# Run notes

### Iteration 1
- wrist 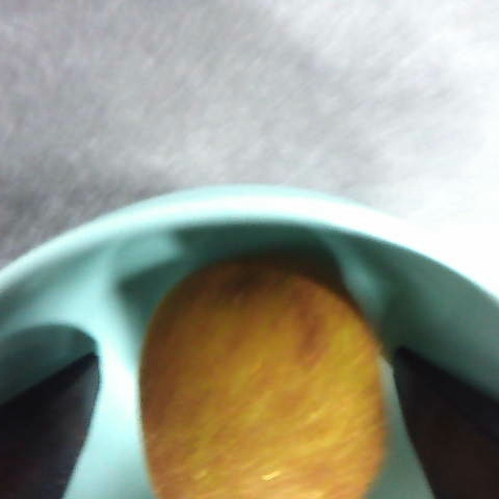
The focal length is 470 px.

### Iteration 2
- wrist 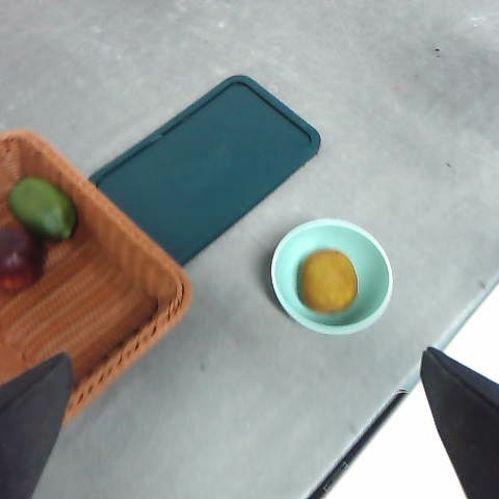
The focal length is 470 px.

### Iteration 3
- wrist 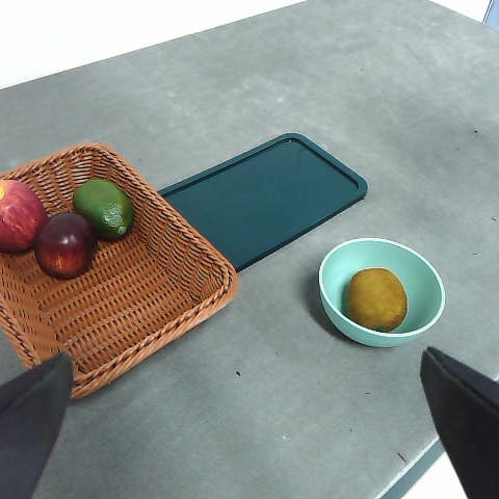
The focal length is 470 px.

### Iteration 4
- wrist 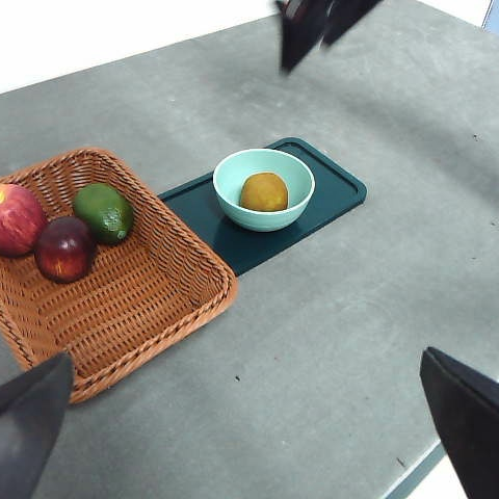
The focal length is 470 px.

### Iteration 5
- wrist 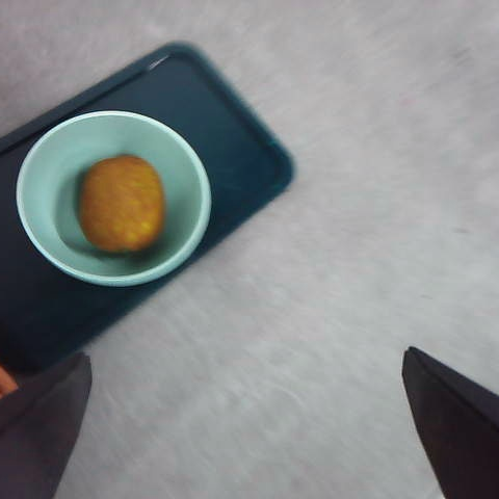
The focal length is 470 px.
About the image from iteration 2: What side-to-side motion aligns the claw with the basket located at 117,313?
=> 5 inches left.
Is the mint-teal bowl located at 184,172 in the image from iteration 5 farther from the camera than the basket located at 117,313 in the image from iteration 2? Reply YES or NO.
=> NO.

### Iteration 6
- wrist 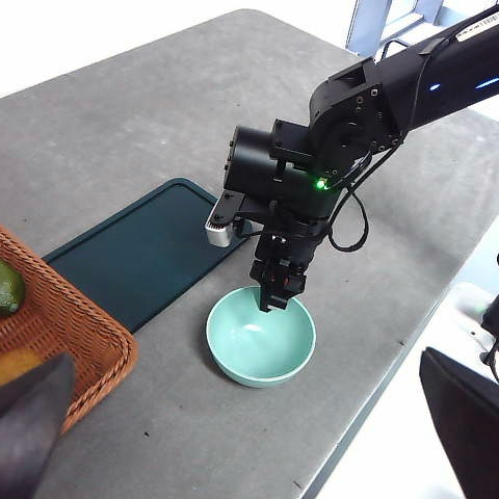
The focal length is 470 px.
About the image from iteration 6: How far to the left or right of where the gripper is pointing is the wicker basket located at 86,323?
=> 7 inches left.
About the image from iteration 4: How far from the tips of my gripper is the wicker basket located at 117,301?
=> 16 inches.
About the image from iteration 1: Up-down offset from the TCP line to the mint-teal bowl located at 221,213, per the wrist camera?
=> 2 inches up.
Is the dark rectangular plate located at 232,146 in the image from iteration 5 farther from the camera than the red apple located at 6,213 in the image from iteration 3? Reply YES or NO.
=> NO.
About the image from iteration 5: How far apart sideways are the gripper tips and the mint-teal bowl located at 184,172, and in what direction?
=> 2 inches left.
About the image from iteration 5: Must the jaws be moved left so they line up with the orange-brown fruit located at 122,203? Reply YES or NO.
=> YES.
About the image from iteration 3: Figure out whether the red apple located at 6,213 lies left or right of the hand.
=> Left.
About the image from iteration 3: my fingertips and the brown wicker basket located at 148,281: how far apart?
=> 16 inches.
